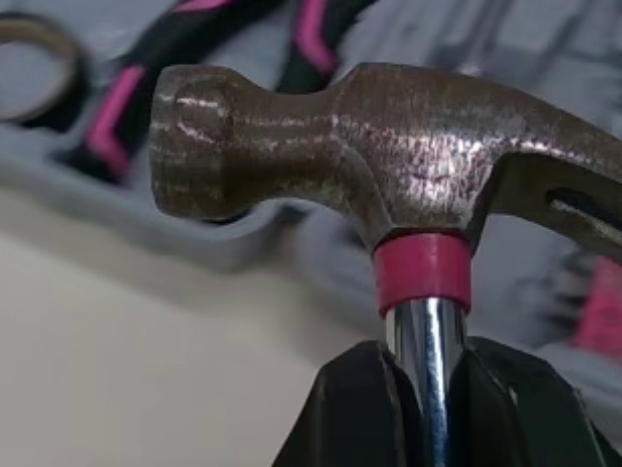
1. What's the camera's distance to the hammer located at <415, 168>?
~10.1 cm
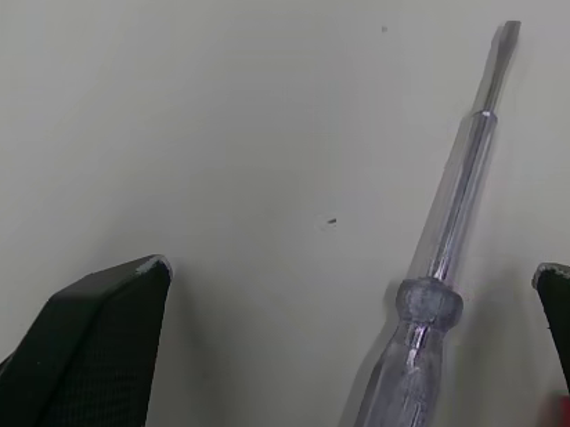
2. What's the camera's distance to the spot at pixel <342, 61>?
~11.7 cm
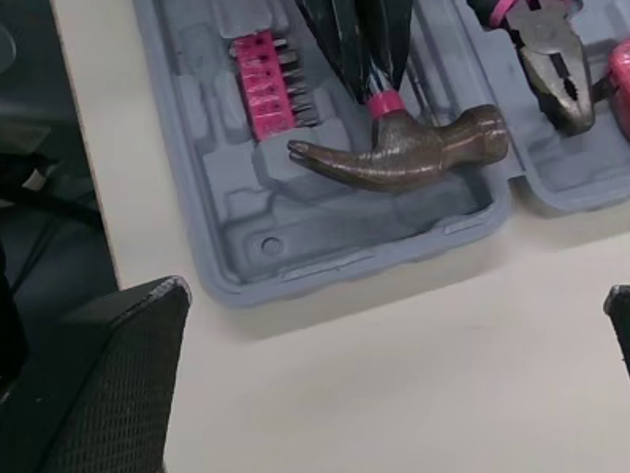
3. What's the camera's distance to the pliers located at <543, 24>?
~25.2 cm
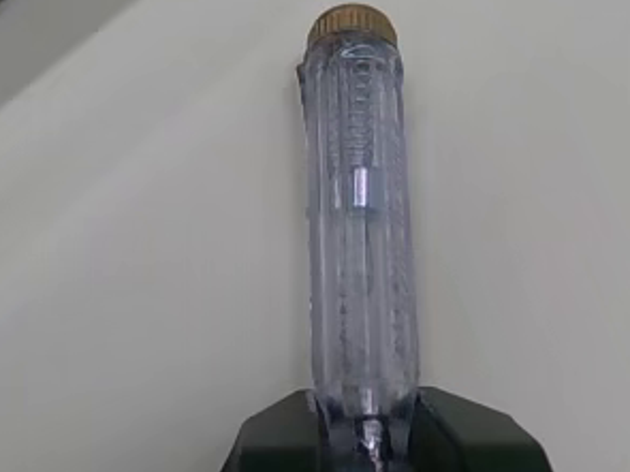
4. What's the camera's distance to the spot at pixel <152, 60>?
~12.0 cm
